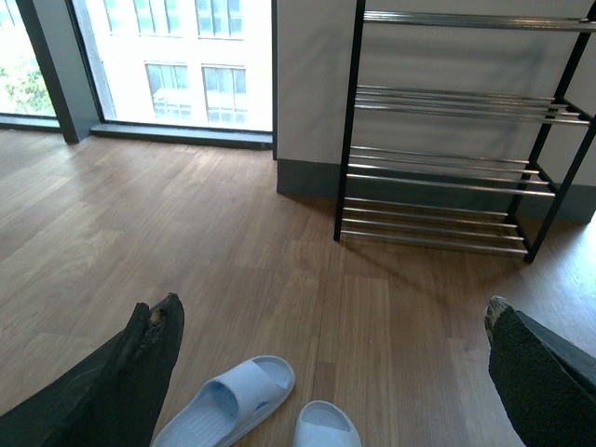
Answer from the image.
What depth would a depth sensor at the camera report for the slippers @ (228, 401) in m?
0.552
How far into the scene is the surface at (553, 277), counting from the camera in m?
0.866
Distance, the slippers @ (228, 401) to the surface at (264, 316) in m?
0.224
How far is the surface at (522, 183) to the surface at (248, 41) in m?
1.202
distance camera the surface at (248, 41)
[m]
1.570
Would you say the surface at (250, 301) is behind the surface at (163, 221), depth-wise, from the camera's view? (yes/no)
No
